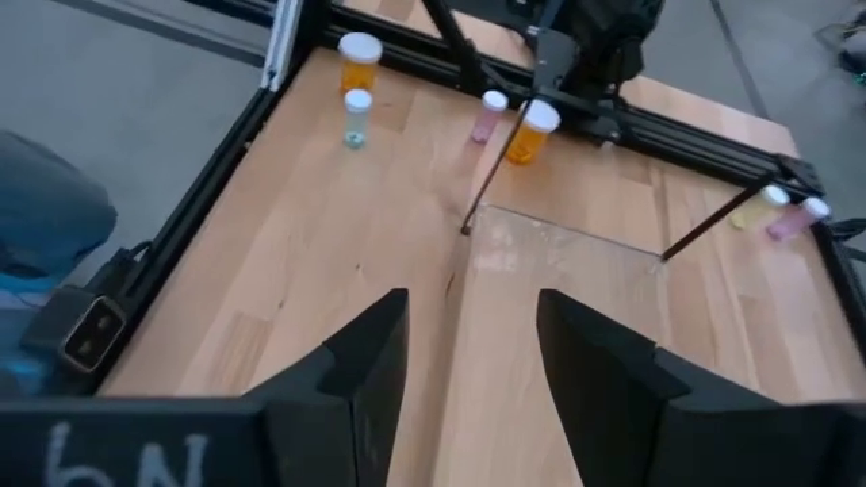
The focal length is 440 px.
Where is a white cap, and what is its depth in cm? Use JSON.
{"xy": [359, 46], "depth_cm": 48.1}
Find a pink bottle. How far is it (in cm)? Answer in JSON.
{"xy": [813, 210], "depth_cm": 53.0}
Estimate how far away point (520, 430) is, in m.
0.316
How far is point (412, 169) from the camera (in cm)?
49.2
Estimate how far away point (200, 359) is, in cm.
33.4
